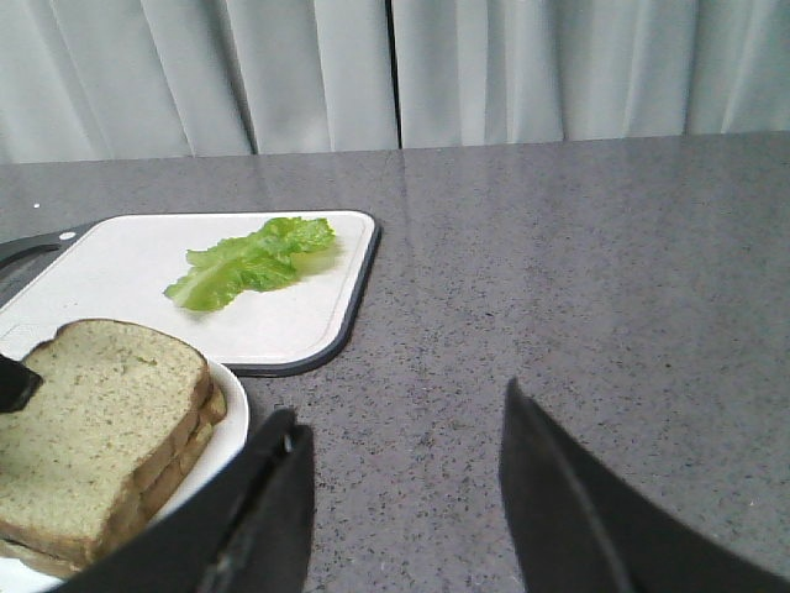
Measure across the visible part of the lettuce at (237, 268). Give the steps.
Actual size ≈ 14.9 cm
Opposite edges: (166, 295), (333, 232)
Apparent size = √((333 − 166)² + (295 − 232)²) = 178 px
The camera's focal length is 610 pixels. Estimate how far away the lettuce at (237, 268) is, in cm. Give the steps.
Depth = focal length × actual size / apparent size = 610 × 14.9 / 178 = 51.1 cm
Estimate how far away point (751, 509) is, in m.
0.31
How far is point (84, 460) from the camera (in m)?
0.32
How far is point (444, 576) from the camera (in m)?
0.29
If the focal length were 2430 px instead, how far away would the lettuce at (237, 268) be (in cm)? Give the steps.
Depth = focal length × actual size / apparent size = 2430 × 14.9 / 178 = 203.4 cm
